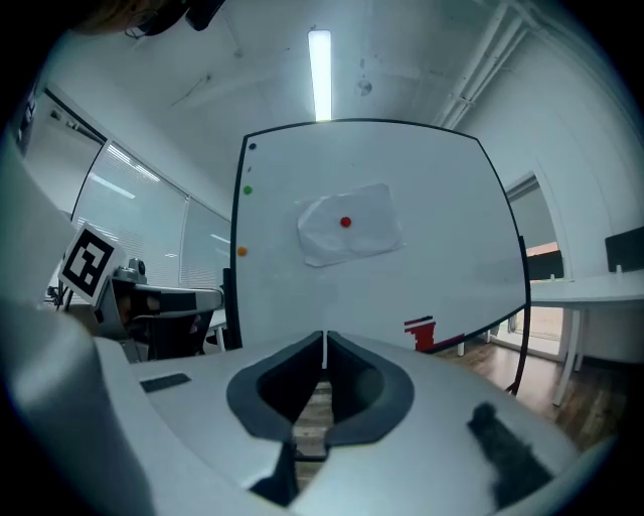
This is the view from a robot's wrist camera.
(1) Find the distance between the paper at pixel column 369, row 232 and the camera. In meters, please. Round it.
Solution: ~0.42 meters
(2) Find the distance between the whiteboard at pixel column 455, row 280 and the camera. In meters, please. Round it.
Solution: ~0.39 meters
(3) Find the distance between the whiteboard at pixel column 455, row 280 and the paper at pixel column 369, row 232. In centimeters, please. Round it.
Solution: ~32 centimeters
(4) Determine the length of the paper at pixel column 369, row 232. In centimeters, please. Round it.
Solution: ~30 centimeters
